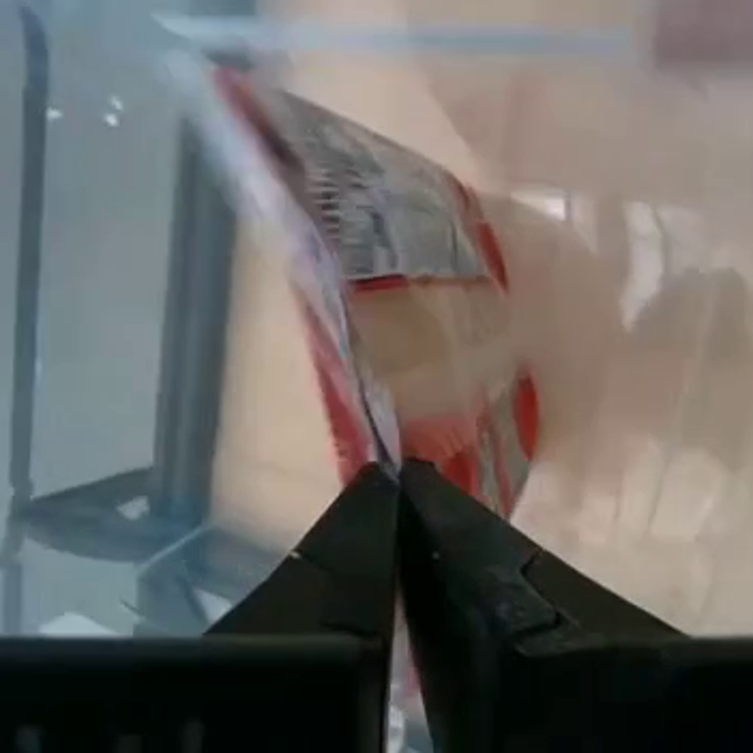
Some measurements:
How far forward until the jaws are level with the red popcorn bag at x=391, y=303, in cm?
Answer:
around 1.6 centimetres
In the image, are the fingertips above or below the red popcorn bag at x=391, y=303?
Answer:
below
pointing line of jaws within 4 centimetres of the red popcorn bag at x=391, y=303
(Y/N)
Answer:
Y
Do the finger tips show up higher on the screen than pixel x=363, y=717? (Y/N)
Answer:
Y
